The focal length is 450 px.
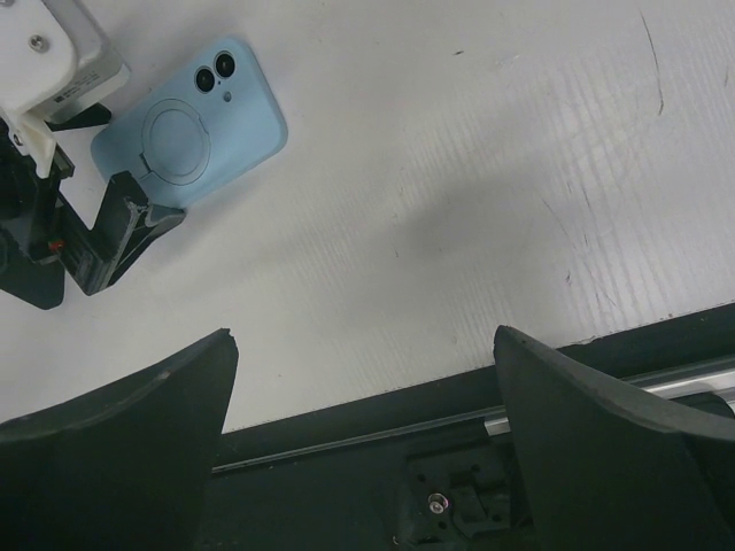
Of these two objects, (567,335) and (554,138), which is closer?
(554,138)

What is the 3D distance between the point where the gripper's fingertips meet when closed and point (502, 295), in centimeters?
14.7

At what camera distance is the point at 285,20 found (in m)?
0.266

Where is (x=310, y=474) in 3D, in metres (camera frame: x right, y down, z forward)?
(-0.046, 0.152, 0.351)

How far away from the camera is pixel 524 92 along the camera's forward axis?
0.238 m

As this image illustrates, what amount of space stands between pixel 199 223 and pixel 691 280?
31.1 cm

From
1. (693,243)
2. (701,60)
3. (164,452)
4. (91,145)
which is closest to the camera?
(164,452)

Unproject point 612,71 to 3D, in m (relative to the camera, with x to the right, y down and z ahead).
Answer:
(0.123, -0.106, 0.224)

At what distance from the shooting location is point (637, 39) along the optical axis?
217 mm

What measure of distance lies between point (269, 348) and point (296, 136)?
0.503 ft

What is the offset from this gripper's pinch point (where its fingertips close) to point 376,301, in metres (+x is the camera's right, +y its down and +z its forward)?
(0.006, -0.004, 0.148)

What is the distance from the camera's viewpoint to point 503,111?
0.244 m

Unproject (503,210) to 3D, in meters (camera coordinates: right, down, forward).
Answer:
(0.078, -0.041, 0.258)

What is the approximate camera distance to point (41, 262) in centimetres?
25.9

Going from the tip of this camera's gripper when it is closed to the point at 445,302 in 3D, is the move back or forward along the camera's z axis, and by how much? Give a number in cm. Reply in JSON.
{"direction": "forward", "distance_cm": 13.4}

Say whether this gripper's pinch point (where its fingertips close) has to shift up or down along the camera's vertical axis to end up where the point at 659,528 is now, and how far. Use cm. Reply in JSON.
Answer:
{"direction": "down", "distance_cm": 2.0}

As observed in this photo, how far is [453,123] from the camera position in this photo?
25.3 centimetres

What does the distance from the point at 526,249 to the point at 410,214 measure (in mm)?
71

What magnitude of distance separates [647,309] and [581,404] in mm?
198

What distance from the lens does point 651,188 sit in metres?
0.232

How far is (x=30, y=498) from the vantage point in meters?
0.059

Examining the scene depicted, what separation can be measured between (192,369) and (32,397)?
1.462 feet

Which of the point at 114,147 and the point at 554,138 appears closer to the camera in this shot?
the point at 554,138

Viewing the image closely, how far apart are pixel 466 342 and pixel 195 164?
0.219m

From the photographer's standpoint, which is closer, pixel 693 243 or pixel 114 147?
pixel 693 243

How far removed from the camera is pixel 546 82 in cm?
23.4

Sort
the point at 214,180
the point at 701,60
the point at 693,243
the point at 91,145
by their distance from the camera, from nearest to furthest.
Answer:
1. the point at 701,60
2. the point at 693,243
3. the point at 214,180
4. the point at 91,145
